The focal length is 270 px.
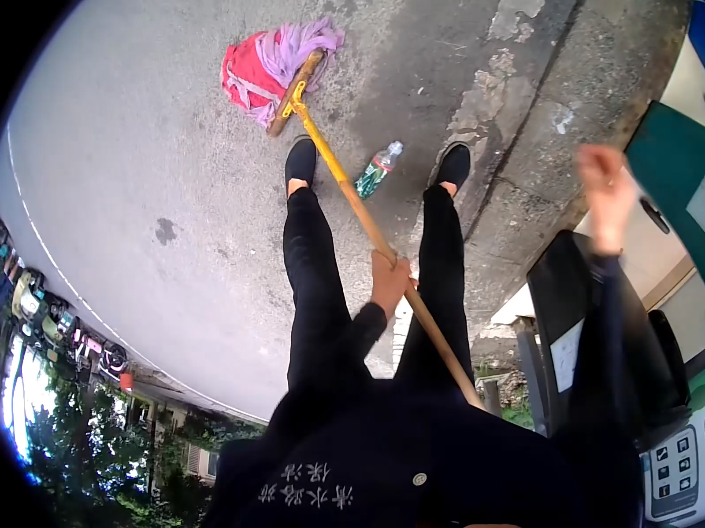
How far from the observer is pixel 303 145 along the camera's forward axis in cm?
82.3

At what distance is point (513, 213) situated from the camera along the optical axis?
2.789 ft

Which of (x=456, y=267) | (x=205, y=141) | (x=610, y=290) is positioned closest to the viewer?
(x=610, y=290)

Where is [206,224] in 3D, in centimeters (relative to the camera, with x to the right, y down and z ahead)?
(-70.0, -18.9, 114.3)

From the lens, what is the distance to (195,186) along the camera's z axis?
97.9cm

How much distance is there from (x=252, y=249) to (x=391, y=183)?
28.45 inches

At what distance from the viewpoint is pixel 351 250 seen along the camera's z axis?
1172 millimetres

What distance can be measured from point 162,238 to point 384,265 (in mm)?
1384

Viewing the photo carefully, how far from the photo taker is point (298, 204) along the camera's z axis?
2.657ft

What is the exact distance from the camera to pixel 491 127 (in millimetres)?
700

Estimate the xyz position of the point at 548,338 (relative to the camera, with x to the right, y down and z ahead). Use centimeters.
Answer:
(73.8, 28.5, 80.3)

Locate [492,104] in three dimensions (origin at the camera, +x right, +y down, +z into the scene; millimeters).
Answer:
(408, -505, 645)

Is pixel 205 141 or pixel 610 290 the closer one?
pixel 610 290

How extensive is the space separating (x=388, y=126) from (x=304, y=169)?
304mm

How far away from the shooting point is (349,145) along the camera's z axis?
828 mm

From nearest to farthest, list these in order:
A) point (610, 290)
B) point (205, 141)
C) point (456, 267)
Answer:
point (610, 290) < point (456, 267) < point (205, 141)

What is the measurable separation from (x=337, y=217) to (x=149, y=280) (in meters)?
1.626

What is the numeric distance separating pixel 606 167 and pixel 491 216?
2.377ft

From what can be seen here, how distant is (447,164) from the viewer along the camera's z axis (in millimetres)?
794

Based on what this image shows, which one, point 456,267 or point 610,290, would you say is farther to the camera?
point 456,267

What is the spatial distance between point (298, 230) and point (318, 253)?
4.00 inches

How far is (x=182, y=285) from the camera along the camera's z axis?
63.00 inches
